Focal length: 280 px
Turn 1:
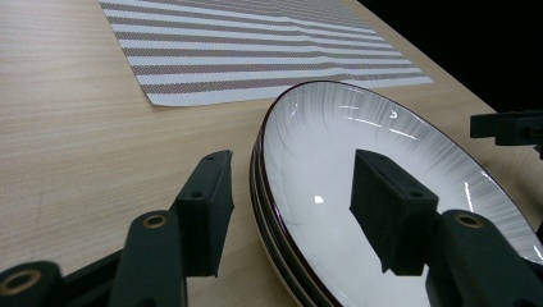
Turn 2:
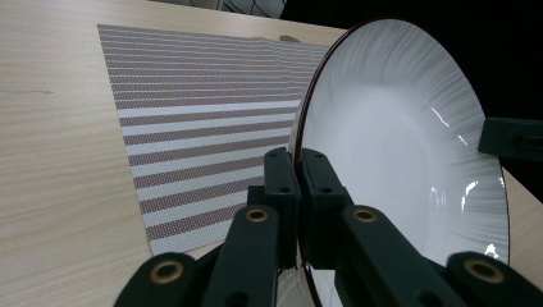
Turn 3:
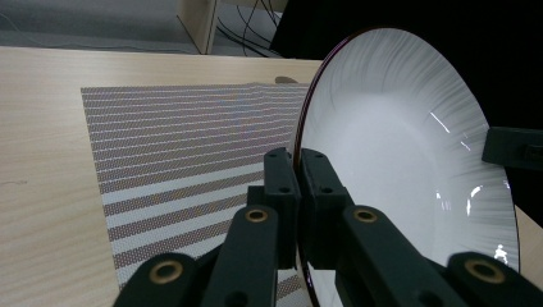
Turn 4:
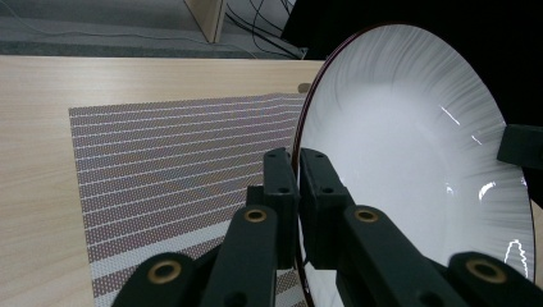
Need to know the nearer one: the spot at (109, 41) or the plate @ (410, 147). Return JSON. {"estimate": "plate @ (410, 147)"}
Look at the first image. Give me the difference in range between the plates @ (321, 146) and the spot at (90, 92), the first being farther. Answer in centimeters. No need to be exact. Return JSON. {"estimate_cm": 4}
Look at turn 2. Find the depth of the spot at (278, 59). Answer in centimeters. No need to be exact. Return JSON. {"estimate_cm": 43}
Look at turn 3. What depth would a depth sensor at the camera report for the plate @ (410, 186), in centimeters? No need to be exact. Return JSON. {"estimate_cm": 18}
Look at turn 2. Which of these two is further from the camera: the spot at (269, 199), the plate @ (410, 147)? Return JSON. {"estimate": "plate @ (410, 147)"}
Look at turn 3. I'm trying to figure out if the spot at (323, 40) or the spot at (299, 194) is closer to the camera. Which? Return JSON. {"estimate": "spot at (299, 194)"}
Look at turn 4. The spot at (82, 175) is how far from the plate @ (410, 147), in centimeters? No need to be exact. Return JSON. {"estimate_cm": 24}
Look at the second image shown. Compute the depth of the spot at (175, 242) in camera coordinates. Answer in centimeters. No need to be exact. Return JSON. {"estimate_cm": 20}
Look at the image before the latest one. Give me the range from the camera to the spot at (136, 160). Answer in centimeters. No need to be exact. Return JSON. {"estimate_cm": 27}
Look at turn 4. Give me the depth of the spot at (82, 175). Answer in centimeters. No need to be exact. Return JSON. {"estimate_cm": 22}
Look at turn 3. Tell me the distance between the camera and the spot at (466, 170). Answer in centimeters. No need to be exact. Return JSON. {"estimate_cm": 19}
